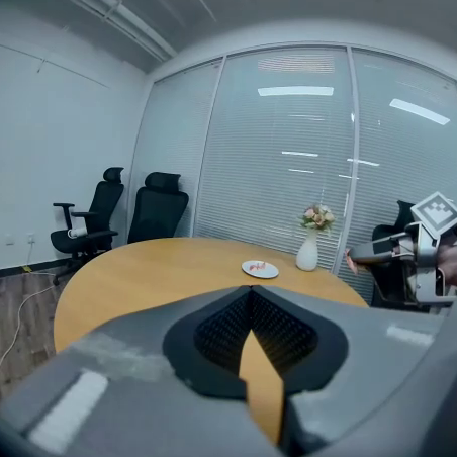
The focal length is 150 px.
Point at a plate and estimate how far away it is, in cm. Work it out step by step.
Pixel: (261, 270)
Opposite edges: (241, 266), (278, 272)
Span in the image = sqrt((278 - 241)^2 + (272 - 266)^2) = 37 px
Physical span ≈ 15.5 cm
Depth = focal length * physical span / span in the image = 150 * 15.5 / 37 = 62.8 cm
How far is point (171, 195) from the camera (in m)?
1.155
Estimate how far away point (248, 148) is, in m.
1.037
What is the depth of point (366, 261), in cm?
19.9
